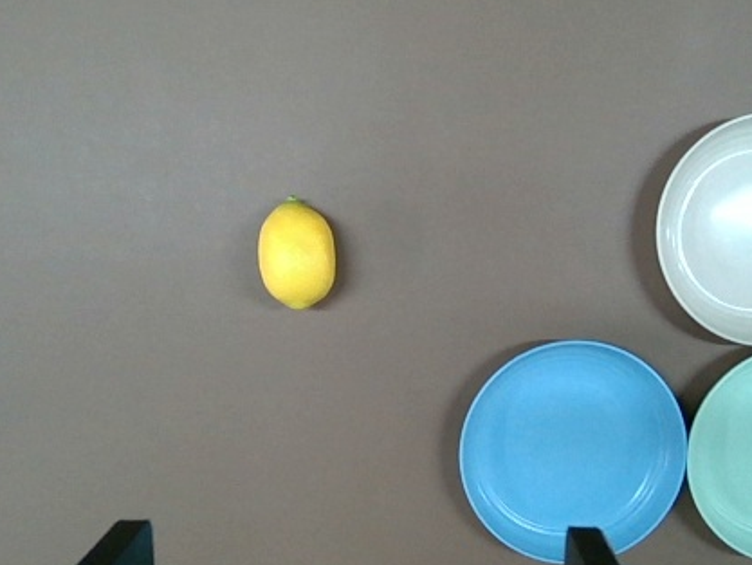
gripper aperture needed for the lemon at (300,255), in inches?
Approx. 2.4 inches

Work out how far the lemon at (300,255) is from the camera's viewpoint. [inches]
Approx. 21.8 inches

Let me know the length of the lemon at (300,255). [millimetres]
Approx. 90 millimetres

